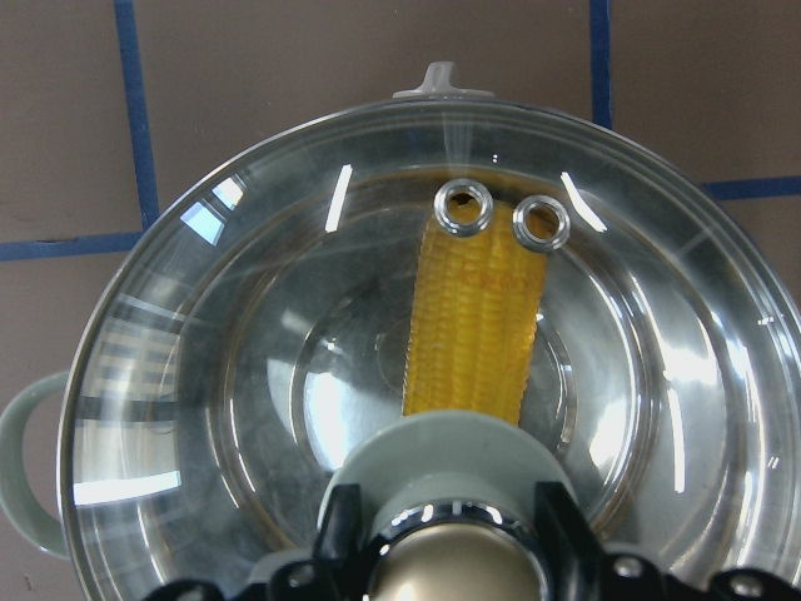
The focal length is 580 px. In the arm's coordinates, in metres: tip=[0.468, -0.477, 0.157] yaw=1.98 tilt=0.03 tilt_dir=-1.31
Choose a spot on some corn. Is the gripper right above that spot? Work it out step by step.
Corn: pixel (479, 284)
Where the gripper would land: (447, 514)
Error right in the image ≈ 0.016 m
Error up in the image ≈ 0.060 m
Image right, in the arm's axes = (cos(yaw), sin(yaw)) = (cos(1.98), sin(1.98)) = (-0.398, 0.917)
Image up, in the arm's axes = (-sin(yaw), cos(yaw)) = (-0.917, -0.398)
Move = error right × image right + error up × image up = 0.016 × (-0.398, 0.917) + 0.060 × (-0.917, -0.398) = (-0.061, -0.009) m
Goal = tip + move = (0.468, -0.477) + (-0.061, -0.009) = (0.407, -0.486) m
Length of the move = √((-0.061)² + (-0.009)²) = 0.062 m
Lined up (within 0.02 m)? 0.062 ≥ 0.02, so no
